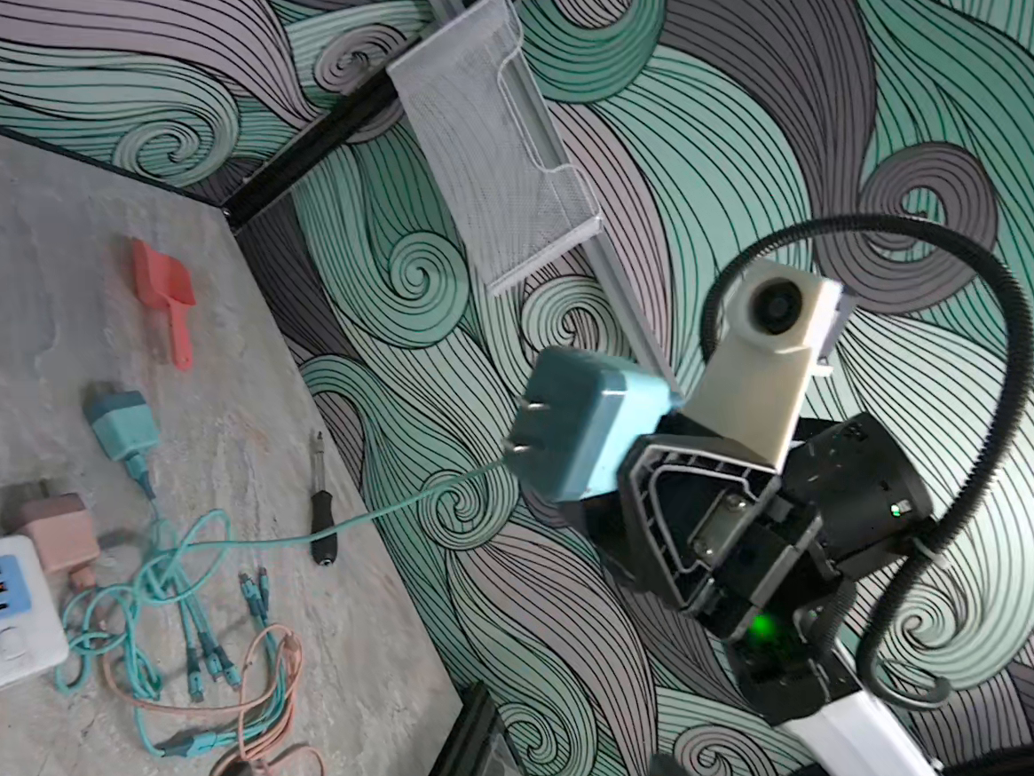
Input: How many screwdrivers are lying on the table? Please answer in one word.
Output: One
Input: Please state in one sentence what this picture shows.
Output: A robotic arm holds a blue-green charger plug beside a grey table on which cables, plugs and a few tools are lying.
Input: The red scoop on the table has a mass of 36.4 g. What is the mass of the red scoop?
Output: 36.4 g
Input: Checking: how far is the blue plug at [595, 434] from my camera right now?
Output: 0.180 metres.
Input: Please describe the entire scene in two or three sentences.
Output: A grey, marbled tabletop holds a red scoop, a screwdriver, charger plugs, tangled teal and pink cables, and part of a white power strip. To the right, a black robotic gripper with a camera mounted on it holds a teal plug with its cable attached. The background is covered with a swirling pattern in green, grey and pale pink, and a silver mesh rack is visible near the top.
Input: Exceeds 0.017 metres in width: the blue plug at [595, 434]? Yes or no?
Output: Yes.
